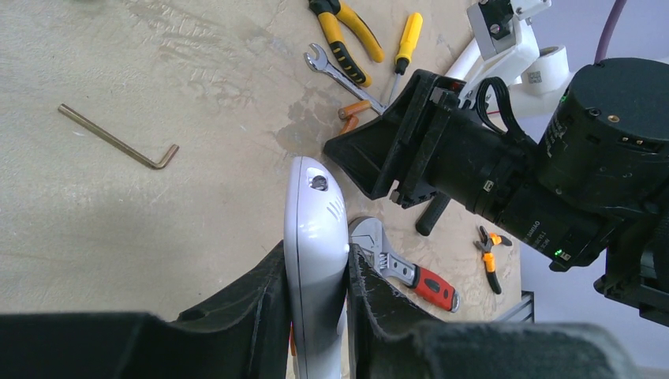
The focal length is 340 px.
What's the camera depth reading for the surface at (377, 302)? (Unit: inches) Looking through the camera, the surface at (377, 302) is about 3.2 inches away.
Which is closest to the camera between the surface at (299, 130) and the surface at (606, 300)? For the surface at (299, 130) versus the surface at (606, 300), closer to the camera is the surface at (299, 130).
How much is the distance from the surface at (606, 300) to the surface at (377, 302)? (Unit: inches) The real-world distance between the surface at (606, 300) and the surface at (377, 302) is approximately 31.3 inches.
